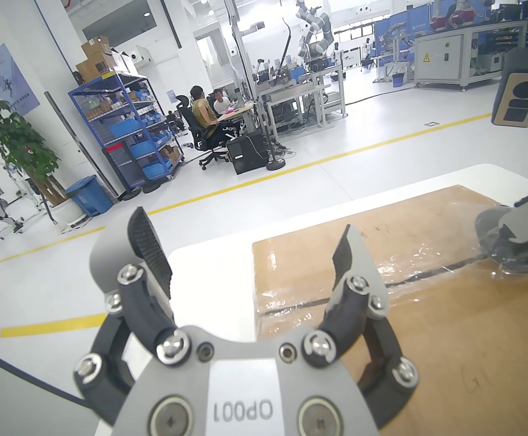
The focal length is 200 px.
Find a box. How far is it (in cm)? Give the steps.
Position in the image: (94, 46)
Endpoints: (82, 49), (108, 43)
Apparent size = sqrt((108 - 82)**2 + (49 - 43)**2) = 27 px
Actual size ~ 35.0 cm
Distance from the camera = focal length * actual size / apparent size = 200 * 35.0 / 27 = 259.3 cm
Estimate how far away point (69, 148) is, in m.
2.652
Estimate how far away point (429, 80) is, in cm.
316.1
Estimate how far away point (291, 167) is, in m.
2.403
